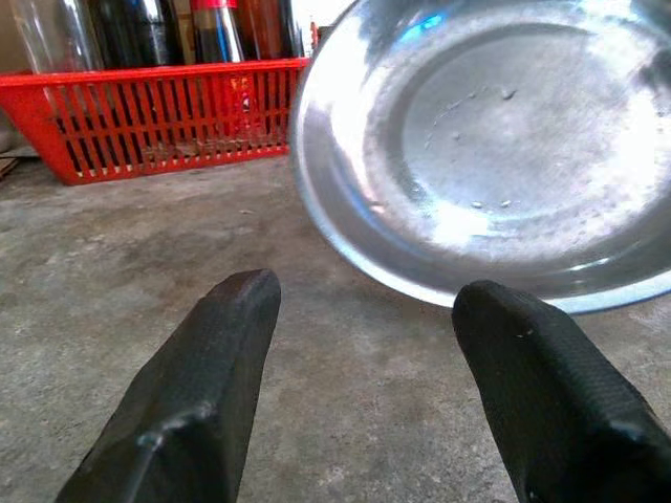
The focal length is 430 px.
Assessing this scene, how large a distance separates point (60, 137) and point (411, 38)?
28.1 centimetres

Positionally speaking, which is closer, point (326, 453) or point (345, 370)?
point (326, 453)

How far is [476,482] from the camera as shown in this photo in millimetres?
108

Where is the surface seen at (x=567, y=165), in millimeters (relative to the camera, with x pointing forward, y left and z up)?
(166, -90, 33)

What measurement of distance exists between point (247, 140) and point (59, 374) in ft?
0.929

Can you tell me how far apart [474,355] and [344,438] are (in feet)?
0.158

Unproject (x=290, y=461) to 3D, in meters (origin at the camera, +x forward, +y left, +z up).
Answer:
(0.116, 0.013, -0.058)

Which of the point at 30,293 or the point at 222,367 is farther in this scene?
the point at 30,293

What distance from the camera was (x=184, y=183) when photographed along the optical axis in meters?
0.345

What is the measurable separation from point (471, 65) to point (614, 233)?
9.5 cm

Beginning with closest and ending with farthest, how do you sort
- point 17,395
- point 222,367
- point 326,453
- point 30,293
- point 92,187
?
point 222,367 → point 326,453 → point 17,395 → point 30,293 → point 92,187

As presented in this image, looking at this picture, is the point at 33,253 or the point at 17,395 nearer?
the point at 17,395

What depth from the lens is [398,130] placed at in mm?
195

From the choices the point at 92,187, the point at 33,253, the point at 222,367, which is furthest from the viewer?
the point at 92,187

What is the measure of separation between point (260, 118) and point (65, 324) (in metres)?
0.261

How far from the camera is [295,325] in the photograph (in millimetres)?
168

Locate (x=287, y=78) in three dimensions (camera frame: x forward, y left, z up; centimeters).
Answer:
(37.0, 4.4, 15.0)

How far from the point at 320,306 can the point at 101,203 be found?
0.721 feet

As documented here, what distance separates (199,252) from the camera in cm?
23.4

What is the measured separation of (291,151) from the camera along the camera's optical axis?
0.171 m

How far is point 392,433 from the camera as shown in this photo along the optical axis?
0.123 meters

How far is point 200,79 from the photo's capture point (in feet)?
1.116

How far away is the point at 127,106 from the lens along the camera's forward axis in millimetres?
334
